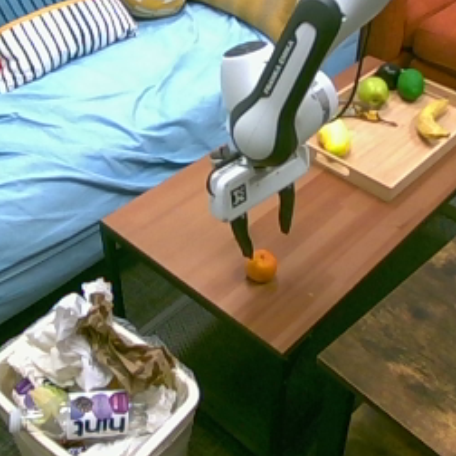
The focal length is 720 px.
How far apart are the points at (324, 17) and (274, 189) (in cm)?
37.9
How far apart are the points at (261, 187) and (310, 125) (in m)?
0.19
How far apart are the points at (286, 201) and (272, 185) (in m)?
0.06
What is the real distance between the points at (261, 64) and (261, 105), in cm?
11.5
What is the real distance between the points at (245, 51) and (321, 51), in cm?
18.5
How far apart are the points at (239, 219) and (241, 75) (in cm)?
23.8
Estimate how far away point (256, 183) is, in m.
1.12
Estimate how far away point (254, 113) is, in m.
0.94
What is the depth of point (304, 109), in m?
0.96
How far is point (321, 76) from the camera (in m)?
1.02
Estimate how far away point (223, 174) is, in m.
1.08
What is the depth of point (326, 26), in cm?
85.3
